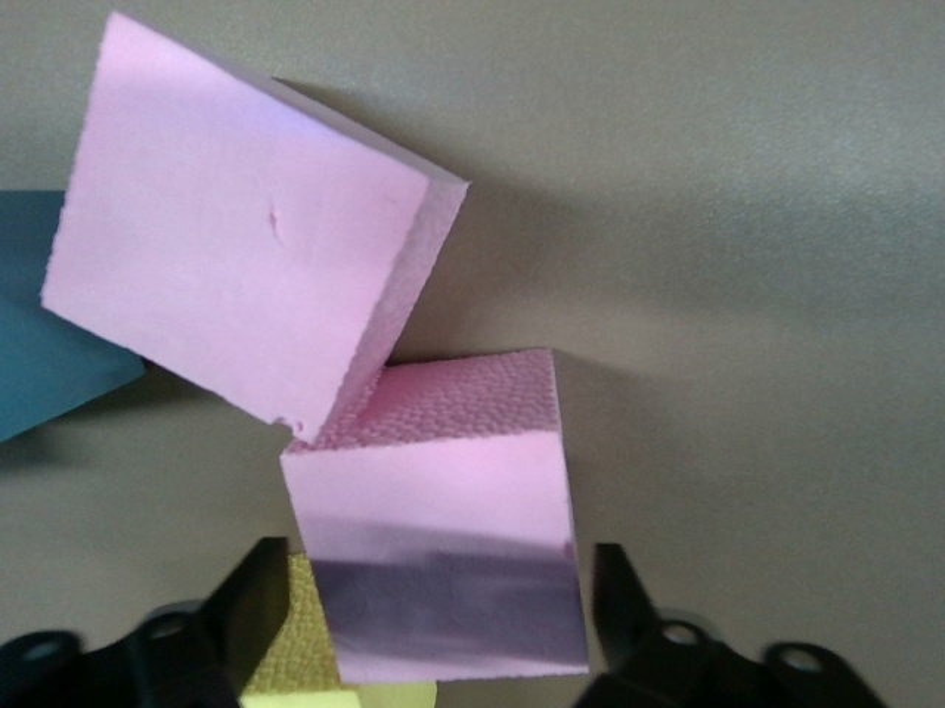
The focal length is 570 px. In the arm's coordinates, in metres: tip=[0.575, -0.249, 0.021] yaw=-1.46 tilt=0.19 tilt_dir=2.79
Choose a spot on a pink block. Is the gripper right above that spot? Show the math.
Pink block: at (431, 500)
Spot straight below the gripper: (441, 576)
Error right in the picture ≈ 0.005 m
Error up in the picture ≈ 0.043 m
Picture right, in the arm's axes = (cos(yaw), sin(yaw)) = (cos(-1.46), sin(-1.46)) = (0.111, -0.994)
Picture up, in the arm's axes = (-sin(yaw), cos(yaw)) = (0.994, 0.111)
Move = error right × picture right + error up × picture up = 0.005 × (0.111, -0.994) + 0.043 × (0.994, 0.111) = (0.043, 0.000) m
New position = tip + move = (0.575, -0.249) + (0.043, 0.000) = (0.618, -0.249) m
Length of the move = √(0.043² + 0.000²) = 0.043 m
Lined up (within 0.02 m)? 0.043 ≥ 0.02, so no
